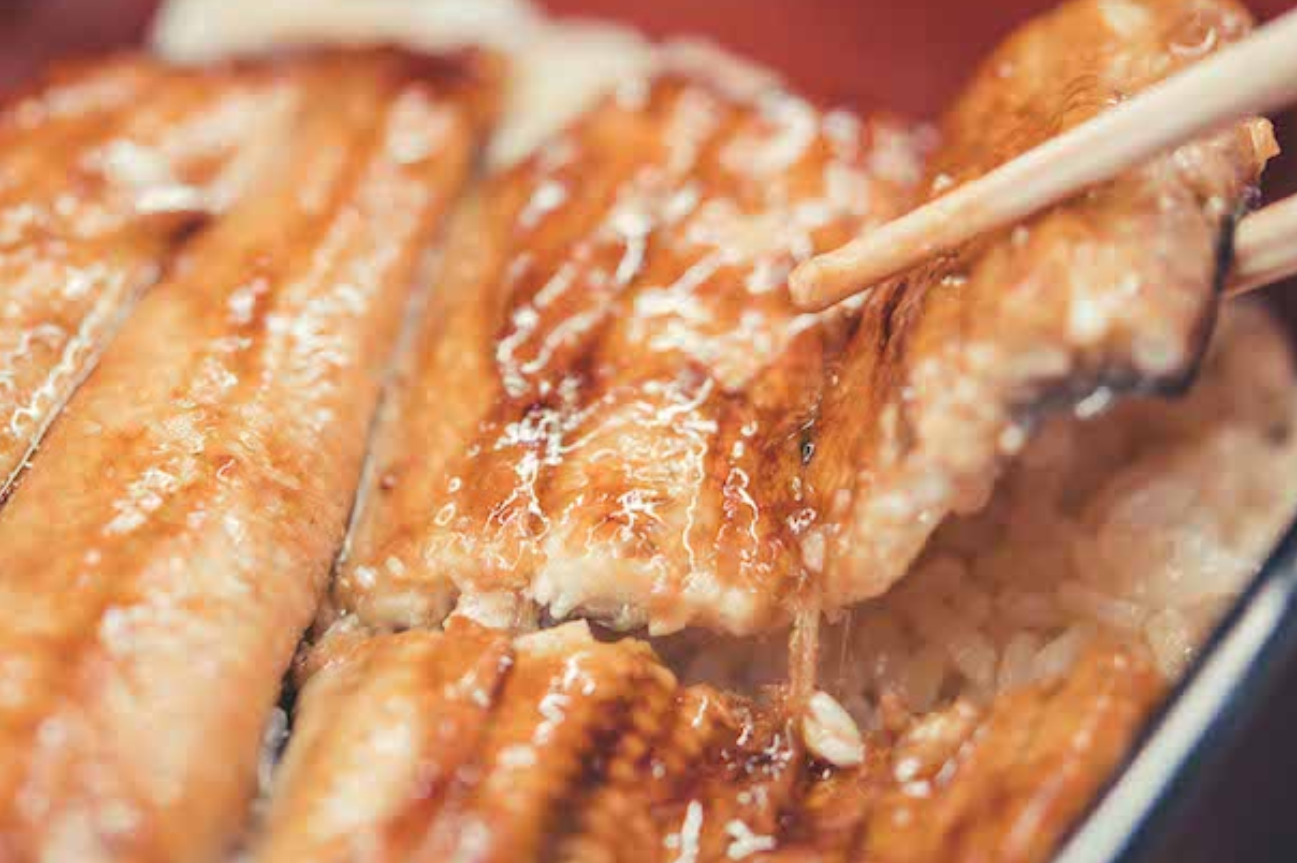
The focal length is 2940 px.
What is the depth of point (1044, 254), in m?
0.214
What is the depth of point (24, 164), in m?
0.268
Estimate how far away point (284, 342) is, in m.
0.250
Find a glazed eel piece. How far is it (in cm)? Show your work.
Position in the image: (748, 402)
Edges: (344, 559), (1261, 125)
Size in the image = sqrt((1261 - 344)^2 + (559 - 125)^2) = 1015 px
Physical size: about 8.3 cm
Depth = focal length * physical size / size in the image = 2940 * 8.3 / 1015 = 24.0 cm
